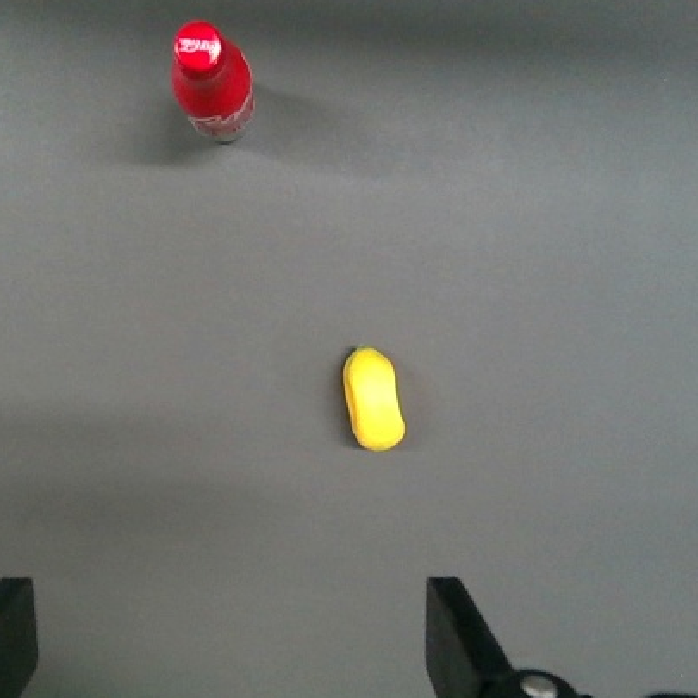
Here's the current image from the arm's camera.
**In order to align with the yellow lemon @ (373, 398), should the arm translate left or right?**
right

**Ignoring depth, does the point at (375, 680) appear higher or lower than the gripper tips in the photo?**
lower

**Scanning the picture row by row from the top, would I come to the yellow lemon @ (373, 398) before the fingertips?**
yes

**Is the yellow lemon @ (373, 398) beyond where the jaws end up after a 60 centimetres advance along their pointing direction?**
no

